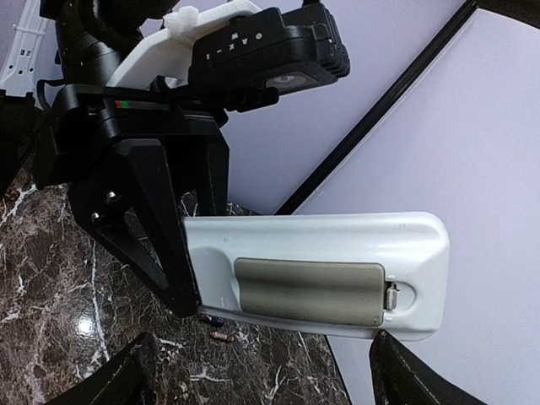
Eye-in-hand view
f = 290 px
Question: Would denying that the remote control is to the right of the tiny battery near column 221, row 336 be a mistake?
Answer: Yes

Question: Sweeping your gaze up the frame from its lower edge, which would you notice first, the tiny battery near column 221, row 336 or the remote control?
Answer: The tiny battery

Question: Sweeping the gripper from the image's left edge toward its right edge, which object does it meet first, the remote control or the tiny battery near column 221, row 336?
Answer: The tiny battery

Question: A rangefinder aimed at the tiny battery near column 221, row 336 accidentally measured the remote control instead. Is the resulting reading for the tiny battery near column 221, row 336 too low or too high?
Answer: Too low

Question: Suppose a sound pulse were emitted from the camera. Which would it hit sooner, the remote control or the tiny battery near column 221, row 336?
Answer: The remote control

